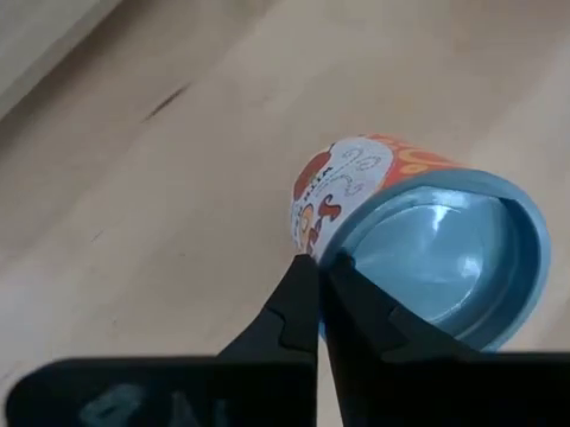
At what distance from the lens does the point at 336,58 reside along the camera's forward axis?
0.220 metres

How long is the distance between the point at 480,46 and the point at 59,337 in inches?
11.26

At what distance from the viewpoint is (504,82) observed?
0.751 feet

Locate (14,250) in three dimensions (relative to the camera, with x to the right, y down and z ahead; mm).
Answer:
(-139, 19, 194)

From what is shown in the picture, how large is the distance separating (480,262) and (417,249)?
0.070 ft

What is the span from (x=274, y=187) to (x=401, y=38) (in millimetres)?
117

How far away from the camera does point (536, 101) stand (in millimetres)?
230

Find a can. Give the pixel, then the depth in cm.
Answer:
(423, 243), 11.5 cm

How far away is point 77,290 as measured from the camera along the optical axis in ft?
0.642

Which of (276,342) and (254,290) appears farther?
(254,290)

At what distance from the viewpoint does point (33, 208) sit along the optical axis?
197 millimetres

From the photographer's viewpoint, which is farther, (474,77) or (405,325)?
(474,77)

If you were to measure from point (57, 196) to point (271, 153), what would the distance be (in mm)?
115

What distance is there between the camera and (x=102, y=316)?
0.641 feet

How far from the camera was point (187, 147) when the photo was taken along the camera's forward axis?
208 millimetres

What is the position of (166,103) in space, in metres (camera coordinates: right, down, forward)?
(-0.065, -0.060, 0.209)

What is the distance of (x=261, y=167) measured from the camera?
8.29 inches
